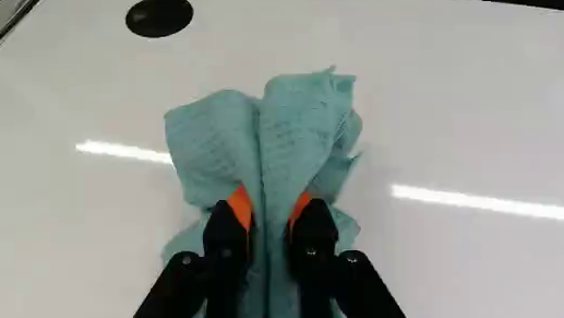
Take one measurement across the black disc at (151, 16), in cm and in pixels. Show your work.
True size ≈ 8.7 cm
Endpoints: (127, 16), (192, 16)
Size in the image = 192 - 127 = 65 px
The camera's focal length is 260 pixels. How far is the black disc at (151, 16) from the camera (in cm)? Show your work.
Distance = focal length * true size / size in the image = 260 * 8.7 / 65 = 34.8 cm
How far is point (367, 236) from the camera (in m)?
0.214
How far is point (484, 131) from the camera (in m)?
0.263
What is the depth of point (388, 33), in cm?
33.3
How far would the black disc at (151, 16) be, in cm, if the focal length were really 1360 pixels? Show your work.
Distance = focal length * true size / size in the image = 1360 * 8.7 / 65 = 182.0 cm
